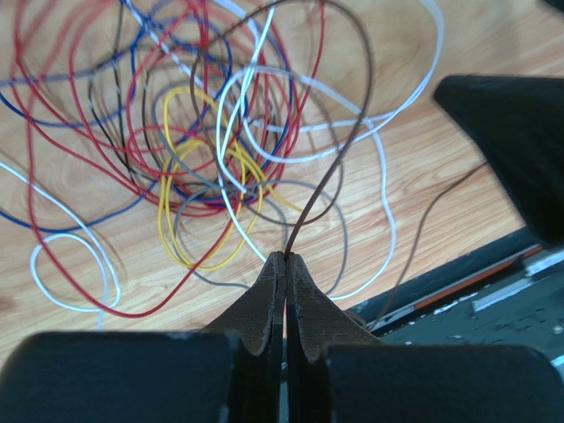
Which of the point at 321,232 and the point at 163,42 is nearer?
the point at 163,42

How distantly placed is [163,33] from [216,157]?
2.86 inches

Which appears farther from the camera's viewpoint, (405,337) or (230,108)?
(405,337)

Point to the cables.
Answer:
[198,132]

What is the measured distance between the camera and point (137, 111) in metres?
0.220

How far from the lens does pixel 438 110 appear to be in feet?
0.846

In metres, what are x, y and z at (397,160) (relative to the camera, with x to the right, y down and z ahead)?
(0.080, -0.036, 0.263)

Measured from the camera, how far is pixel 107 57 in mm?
208

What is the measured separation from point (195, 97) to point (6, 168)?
0.114 m

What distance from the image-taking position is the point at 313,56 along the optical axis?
230mm

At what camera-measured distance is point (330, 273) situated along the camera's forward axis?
28.3 cm

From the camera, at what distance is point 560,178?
13.2 cm

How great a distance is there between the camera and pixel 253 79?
22.6 centimetres

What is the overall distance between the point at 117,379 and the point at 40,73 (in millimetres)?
226

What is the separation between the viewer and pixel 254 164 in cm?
23.5

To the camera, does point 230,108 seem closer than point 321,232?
Yes

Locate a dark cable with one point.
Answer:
(295, 230)

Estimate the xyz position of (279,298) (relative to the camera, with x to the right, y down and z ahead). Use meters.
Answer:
(-0.001, 0.022, 0.097)

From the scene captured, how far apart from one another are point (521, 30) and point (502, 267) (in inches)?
7.17
